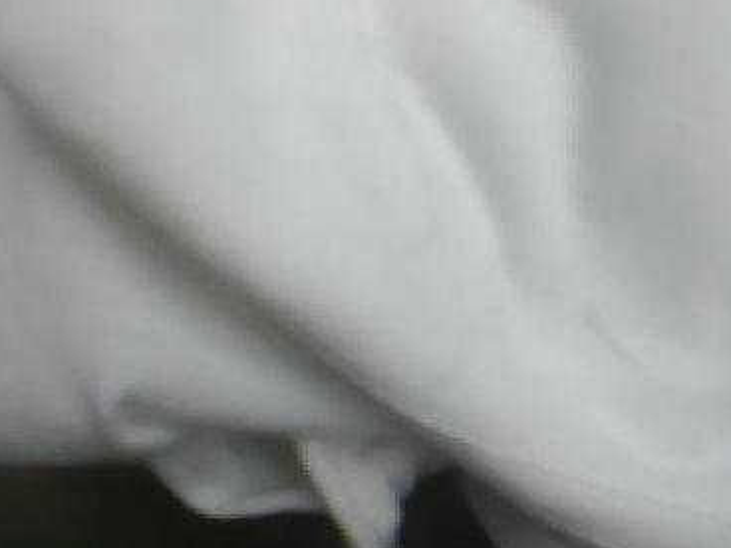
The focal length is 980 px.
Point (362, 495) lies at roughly eleven centimetres from the camera.
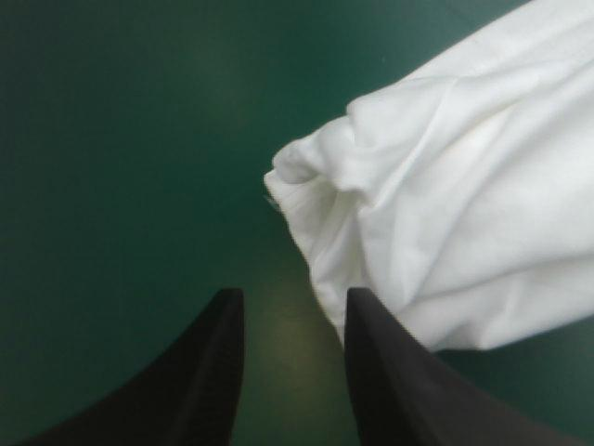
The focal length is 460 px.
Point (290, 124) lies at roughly twenty-three centimetres from the camera.
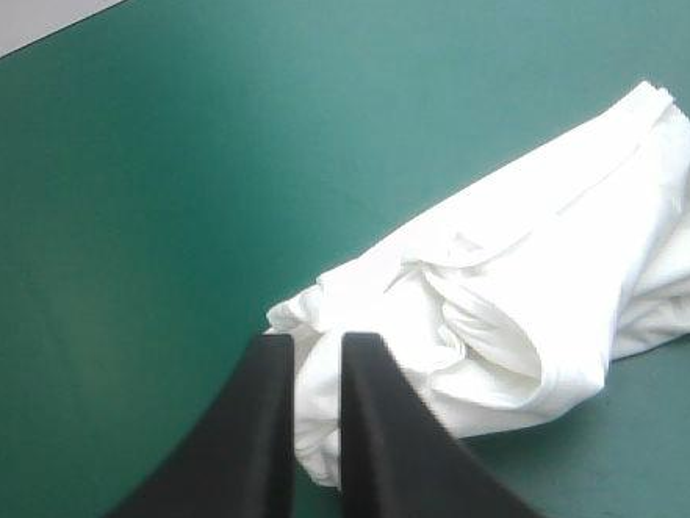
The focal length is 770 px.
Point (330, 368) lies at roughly forty-one centimetres from the camera.
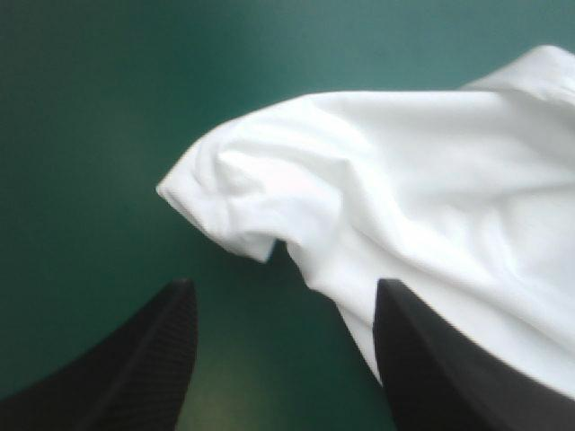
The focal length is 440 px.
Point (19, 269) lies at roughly thirty-two centimetres from the camera.
